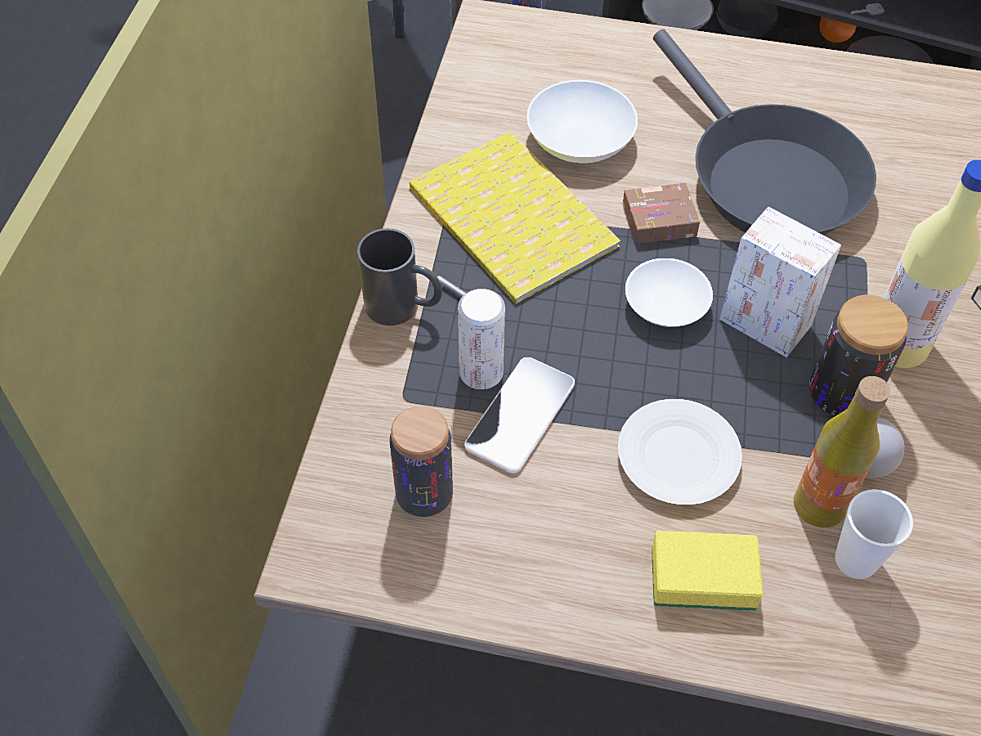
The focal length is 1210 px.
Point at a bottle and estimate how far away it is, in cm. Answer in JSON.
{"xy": [937, 267], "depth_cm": 132.3}
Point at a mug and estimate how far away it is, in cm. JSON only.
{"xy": [395, 285], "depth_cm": 144.3}
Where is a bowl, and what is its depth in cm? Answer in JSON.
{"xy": [582, 120], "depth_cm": 171.4}
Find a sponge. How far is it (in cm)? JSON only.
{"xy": [706, 571], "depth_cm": 127.2}
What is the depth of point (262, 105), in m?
1.533
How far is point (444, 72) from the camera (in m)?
1.777
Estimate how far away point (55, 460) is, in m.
1.134
